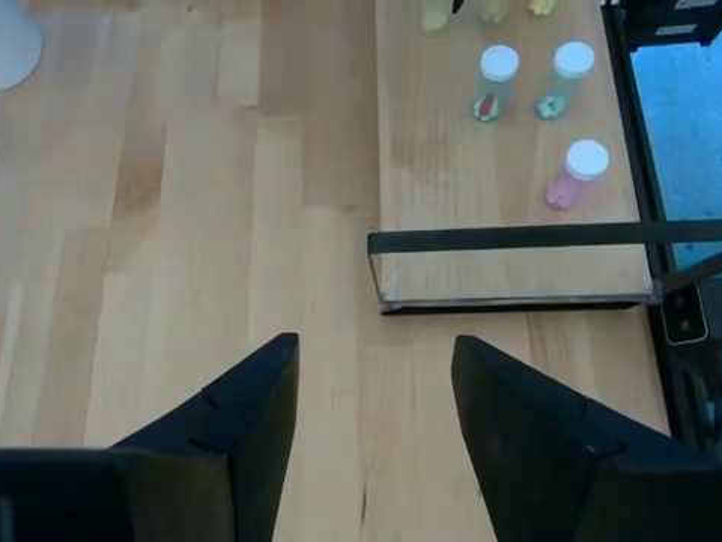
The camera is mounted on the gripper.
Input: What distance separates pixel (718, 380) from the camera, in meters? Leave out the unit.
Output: 0.352
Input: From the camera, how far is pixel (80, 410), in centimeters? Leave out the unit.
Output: 40.7
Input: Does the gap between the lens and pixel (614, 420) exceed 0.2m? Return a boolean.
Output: false
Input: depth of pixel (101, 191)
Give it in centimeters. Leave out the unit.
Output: 47.0
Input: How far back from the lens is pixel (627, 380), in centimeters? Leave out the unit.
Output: 39.1
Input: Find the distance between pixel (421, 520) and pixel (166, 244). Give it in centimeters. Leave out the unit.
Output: 32.4
